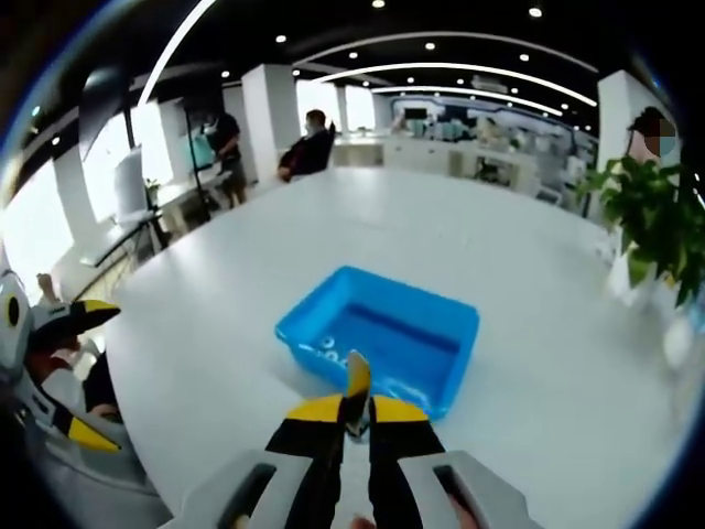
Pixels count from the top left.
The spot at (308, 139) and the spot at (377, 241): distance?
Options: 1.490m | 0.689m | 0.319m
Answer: 1.490m
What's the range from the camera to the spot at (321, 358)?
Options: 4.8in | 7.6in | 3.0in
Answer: 7.6in
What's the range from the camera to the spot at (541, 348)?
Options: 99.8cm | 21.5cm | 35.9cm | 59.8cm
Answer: 21.5cm
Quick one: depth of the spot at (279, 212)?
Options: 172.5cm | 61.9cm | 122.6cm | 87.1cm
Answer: 61.9cm
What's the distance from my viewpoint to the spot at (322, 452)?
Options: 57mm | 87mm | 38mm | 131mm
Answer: 57mm
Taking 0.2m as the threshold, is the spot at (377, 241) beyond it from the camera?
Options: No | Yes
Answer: Yes
